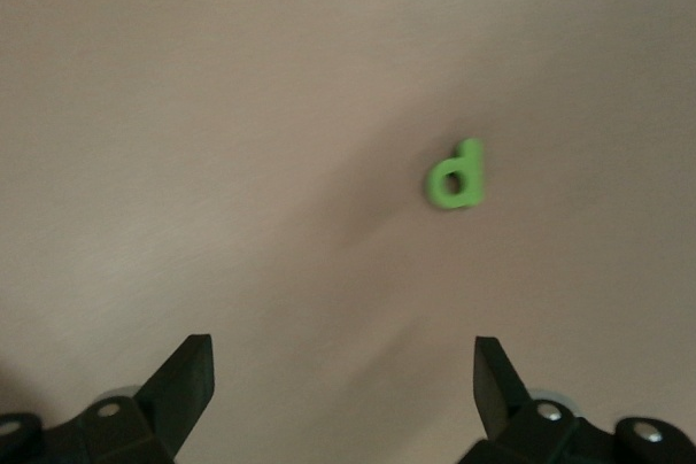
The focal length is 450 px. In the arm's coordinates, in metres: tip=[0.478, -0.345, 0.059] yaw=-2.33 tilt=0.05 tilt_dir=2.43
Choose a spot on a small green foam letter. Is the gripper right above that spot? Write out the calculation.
Small green foam letter: pixel (465, 165)
Going straight down, the gripper lands at: (351, 296)
Offset right in the picture ≈ 0.057 m
Offset up in the picture ≈ 0.066 m
Picture right, in the arm's axes = (cos(yaw), sin(yaw)) = (cos(-2.33), sin(-2.33)) = (-0.688, -0.725)
Picture up, in the arm's axes = (-sin(yaw), cos(yaw)) = (0.725, -0.688)
Move = offset right × picture right + offset up × picture up = 0.057 × (-0.688, -0.725) + 0.066 × (0.725, -0.688) = (0.009, -0.087) m
Target = tip + move = (0.478, -0.345) + (0.009, -0.087) = (0.487, -0.432) m
Length of the move = √(0.009² + (-0.087)²) = 0.087 m
Lined up (within 0.02 m)? 0.087 ≥ 0.02, so no
